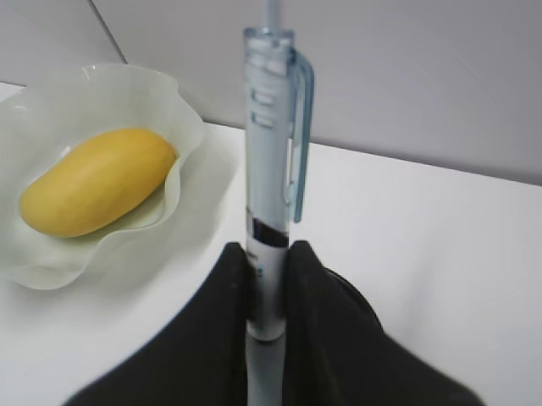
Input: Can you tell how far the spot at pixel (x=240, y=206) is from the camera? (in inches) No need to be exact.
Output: 12
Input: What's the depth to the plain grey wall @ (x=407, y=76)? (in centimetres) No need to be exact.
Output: 28
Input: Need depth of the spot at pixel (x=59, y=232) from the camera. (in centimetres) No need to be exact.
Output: 31
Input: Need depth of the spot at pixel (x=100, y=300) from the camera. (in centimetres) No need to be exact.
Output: 28
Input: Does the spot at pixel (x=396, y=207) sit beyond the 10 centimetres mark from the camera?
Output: Yep.
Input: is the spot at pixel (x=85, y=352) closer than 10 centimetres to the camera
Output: Nope.
